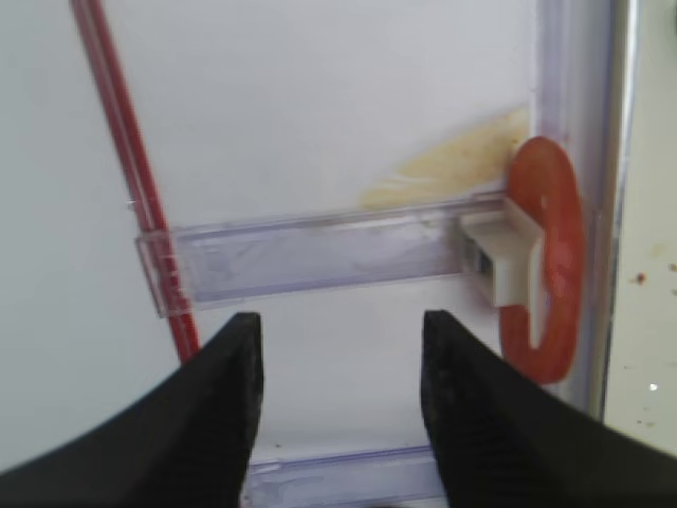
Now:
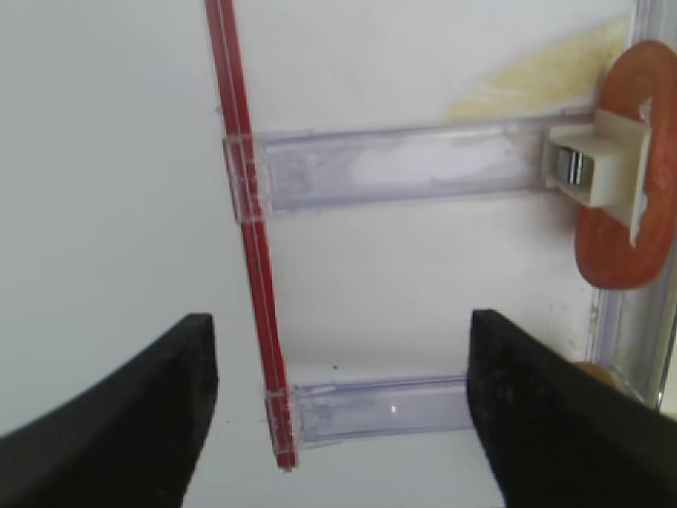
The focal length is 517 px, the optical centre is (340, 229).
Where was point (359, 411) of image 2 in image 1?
[306, 486]
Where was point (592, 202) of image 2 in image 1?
[497, 302]
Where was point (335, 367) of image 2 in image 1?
[278, 446]
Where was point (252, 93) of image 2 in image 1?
[163, 194]
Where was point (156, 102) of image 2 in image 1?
[68, 207]
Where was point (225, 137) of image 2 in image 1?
[139, 235]
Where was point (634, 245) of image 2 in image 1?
[536, 344]
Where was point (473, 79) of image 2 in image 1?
[382, 170]
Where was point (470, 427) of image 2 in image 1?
[419, 495]
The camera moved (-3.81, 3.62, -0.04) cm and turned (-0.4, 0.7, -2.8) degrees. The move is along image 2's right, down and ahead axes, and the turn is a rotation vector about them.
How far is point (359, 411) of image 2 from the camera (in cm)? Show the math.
Match in image 1: (306, 486)
Lens distortion: small
With the camera's turn undone = (306, 486) rotated by (0.4, -0.7, 2.8) degrees = (287, 480)
Disparity in x = 287 − 359 = -72 px
Pixels from centre = 287 − 340 = -53 px
Depth = (focal length × move right − pixels from centre × move ahead) ÷ disparity = (517 × (-3.81) − (-53) × (-0.04)) ÷ (-72) = (-1969.77 − 2.12) ÷ (-72) = -1971.89 ÷ (-72) = 27.4 cm
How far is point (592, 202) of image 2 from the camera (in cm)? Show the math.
Match in image 1: (497, 302)
Lens distortion: small
With the camera's turn undone = (497, 302) rotated by (0.4, -0.7, 2.8) degrees = (486, 305)
Disparity in x = 486 − 592 = -106 px
Pixels from centre = 486 − 340 = 146 px
Depth = (focal length × move right − pixels from centre × move ahead) ÷ disparity = (517 × (-3.81) − 146 × (-0.04)) ÷ (-106) = (-1969.77 − (-5.84)) ÷ (-106) = -1963.93 ÷ (-106) = 18.5 cm
